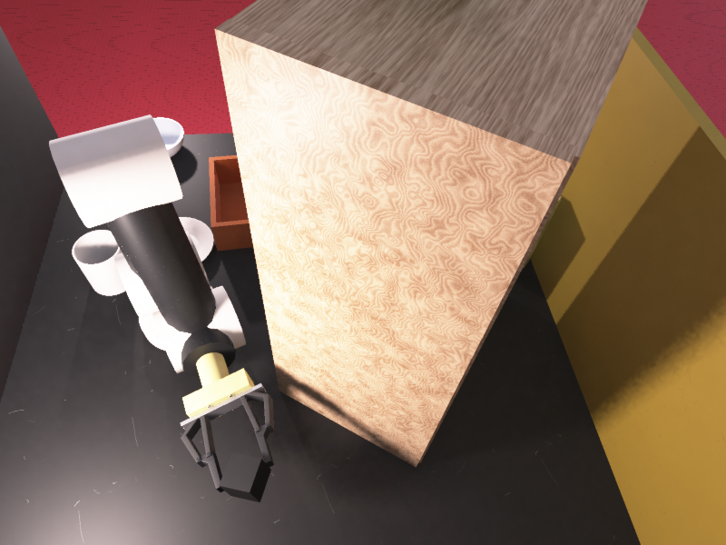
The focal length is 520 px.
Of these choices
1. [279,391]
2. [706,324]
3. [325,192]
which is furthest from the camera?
[279,391]

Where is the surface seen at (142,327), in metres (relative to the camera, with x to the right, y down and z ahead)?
(-0.390, 0.097, 0.917)

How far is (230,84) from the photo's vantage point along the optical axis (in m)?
0.404

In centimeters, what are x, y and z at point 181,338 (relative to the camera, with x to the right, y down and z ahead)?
(-28.4, 10.3, 80.9)

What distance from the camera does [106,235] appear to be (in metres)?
0.969

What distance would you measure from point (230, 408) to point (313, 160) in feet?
1.586

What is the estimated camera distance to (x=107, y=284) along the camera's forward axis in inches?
37.88

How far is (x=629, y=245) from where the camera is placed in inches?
30.36

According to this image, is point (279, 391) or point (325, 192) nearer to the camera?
point (325, 192)

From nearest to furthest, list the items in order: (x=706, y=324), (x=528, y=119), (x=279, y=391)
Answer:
1. (x=528, y=119)
2. (x=706, y=324)
3. (x=279, y=391)

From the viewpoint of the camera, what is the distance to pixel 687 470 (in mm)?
681

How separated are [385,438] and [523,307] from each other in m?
0.407

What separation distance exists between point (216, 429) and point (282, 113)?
619 mm

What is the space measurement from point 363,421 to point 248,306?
13.23 inches

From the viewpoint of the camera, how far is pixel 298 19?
0.386m

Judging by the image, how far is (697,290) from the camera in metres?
0.644

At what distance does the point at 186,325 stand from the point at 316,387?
0.729 ft

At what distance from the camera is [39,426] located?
0.839 meters

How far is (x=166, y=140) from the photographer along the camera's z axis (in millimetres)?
1244

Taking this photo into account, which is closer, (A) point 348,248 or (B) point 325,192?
(B) point 325,192

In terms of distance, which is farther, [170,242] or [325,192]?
[170,242]

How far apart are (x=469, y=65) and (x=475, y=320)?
218 mm

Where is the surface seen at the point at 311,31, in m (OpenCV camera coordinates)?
(-0.037, -0.176, 0.378)
